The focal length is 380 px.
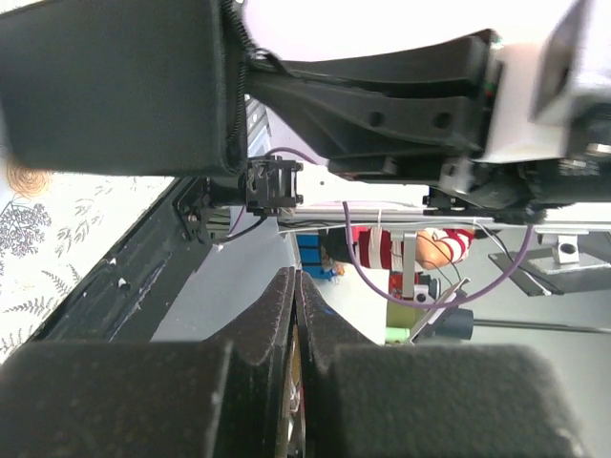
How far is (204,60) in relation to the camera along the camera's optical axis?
0.595ft

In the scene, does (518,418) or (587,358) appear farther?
(587,358)

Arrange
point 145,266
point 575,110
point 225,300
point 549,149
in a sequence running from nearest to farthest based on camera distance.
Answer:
point 575,110 → point 549,149 → point 145,266 → point 225,300

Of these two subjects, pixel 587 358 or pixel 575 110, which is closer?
pixel 575 110

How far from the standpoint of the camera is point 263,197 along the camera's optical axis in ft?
1.738

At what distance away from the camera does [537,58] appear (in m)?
0.158

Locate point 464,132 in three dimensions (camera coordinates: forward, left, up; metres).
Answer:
(0.168, -0.075, 0.045)

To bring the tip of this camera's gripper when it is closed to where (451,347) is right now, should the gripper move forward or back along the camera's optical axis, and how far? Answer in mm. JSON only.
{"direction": "back", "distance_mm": 116}

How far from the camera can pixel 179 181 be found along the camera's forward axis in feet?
1.706

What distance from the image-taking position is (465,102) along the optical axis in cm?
16.7

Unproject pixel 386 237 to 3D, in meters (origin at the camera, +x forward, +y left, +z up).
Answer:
(1.807, -0.425, -0.022)

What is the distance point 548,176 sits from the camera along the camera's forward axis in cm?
21.6

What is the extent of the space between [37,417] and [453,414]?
34 mm

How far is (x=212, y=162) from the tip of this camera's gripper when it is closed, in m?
0.086

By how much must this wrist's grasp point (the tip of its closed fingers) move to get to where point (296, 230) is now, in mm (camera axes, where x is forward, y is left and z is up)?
(788, 3, 23)

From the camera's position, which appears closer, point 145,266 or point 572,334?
point 145,266

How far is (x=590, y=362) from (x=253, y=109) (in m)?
2.850

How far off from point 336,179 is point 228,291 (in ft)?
0.945

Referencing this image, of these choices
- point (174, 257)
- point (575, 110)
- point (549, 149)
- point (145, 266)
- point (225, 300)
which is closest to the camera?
point (575, 110)

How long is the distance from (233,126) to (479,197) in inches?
6.67

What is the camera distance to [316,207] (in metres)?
0.884

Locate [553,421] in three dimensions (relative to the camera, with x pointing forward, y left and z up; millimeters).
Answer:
(30, -21, -15)

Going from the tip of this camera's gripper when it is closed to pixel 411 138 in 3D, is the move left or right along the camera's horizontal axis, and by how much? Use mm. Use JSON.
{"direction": "right", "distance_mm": 56}

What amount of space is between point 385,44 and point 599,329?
2873mm

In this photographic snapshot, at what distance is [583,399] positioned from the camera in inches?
91.12

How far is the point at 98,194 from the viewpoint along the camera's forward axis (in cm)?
38.1

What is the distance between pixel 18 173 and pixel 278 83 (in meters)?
0.243
